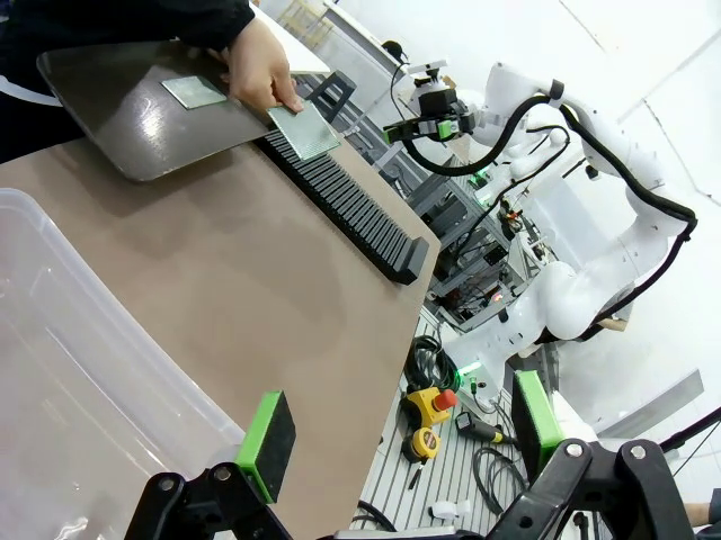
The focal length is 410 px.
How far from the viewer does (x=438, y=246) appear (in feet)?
3.651

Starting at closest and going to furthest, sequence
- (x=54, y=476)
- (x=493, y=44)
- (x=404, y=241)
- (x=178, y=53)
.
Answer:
(x=54, y=476), (x=178, y=53), (x=404, y=241), (x=493, y=44)

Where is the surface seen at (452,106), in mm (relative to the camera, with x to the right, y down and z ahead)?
(157, -290, 644)

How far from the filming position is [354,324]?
2.134 ft

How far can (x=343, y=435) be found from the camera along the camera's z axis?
0.490 m

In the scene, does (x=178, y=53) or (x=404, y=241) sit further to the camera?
(x=404, y=241)

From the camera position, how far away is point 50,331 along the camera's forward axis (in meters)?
0.304

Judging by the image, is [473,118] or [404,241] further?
[404,241]

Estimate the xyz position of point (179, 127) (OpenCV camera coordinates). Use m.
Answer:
(-0.271, -0.223, 0.546)

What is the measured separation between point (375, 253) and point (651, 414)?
1093 millimetres

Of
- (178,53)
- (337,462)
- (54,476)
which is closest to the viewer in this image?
(54,476)

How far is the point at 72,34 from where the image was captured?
409 mm

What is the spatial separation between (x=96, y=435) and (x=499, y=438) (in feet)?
3.109

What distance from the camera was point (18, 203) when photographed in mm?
244

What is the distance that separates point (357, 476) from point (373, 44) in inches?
130.26

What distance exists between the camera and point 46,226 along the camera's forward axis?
0.257 metres

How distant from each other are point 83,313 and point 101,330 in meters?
0.023

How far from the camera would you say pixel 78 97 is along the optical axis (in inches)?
16.19

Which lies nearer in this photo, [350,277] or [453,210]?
[350,277]

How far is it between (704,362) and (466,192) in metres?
2.033

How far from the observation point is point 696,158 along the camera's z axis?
2938 mm

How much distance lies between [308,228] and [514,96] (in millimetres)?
449

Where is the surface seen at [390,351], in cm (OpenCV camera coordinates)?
(5.0, 12.7, 67.5)
